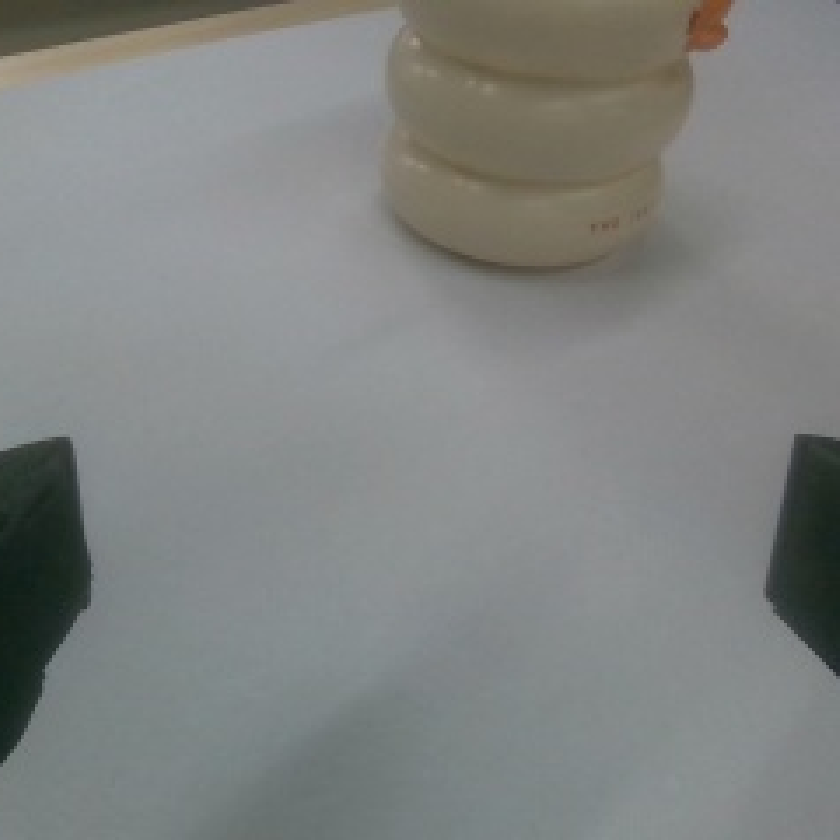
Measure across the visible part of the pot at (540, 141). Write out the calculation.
Physical size ~ 9.4 cm
Edges: (390, 134), (673, 134)
Size in pixels = 673 - 390 = 283 px
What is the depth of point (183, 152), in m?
0.320
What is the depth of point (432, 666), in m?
0.161
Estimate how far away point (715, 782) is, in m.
0.146
